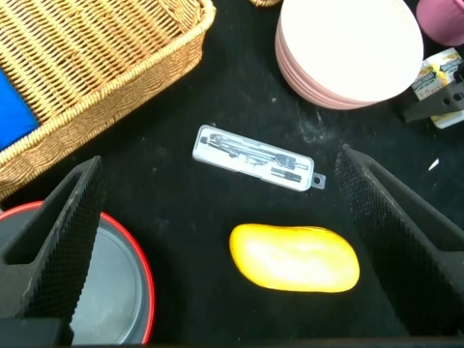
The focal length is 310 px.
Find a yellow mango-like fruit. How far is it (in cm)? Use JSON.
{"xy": [292, 259], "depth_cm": 26.5}
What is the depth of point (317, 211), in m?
0.326
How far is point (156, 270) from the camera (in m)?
0.288
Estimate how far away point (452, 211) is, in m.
0.350
